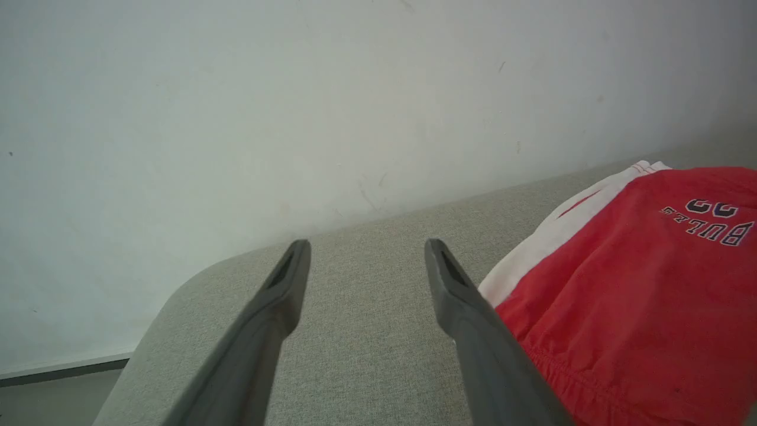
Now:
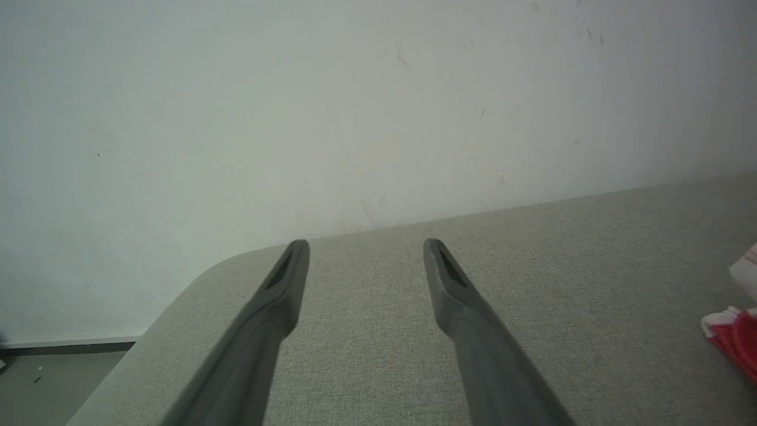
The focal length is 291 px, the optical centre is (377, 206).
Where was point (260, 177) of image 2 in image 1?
[230, 165]
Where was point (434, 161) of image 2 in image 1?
[442, 131]
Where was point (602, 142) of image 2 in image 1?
[624, 100]
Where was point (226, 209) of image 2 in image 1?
[191, 207]
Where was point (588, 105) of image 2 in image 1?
[615, 57]
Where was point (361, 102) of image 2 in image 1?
[353, 62]
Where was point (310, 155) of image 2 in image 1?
[292, 133]
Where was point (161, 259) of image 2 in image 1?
[118, 272]
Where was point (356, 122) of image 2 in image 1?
[348, 88]
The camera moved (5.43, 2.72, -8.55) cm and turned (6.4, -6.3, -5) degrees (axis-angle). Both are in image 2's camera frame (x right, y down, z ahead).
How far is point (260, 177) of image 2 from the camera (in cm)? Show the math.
Same point in image 1: (230, 165)
Lens distortion: small
With the camera's turn undone = (230, 165) rotated by (-6.4, 6.3, 5) degrees = (272, 188)
Parallax in x = 272 − 260 = 12 px
Pixels from centre = 272 − 377 = -105 px
Depth = (focal length × move right − pixels from centre × move ahead) ÷ parallax = (291 × 5.43 − (-105) × (-8.55)) ÷ 12 = (1580.13 − 897.75) ÷ 12 = 682.38 ÷ 12 = 56.9 cm
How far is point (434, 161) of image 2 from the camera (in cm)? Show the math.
Same point in image 1: (442, 131)
Lens distortion: small
With the camera's turn undone = (442, 131) rotated by (-6.4, 6.3, 5) degrees = (480, 170)
Parallax in x = 480 − 434 = 46 px
Pixels from centre = 480 − 377 = 103 px
Depth = (focal length × move right − pixels from centre × move ahead) ÷ parallax = (291 × 5.43 − 103 × (-8.55)) ÷ 46 = (1580.13 − (-880.65)) ÷ 46 = 2460.78 ÷ 46 = 53.5 cm
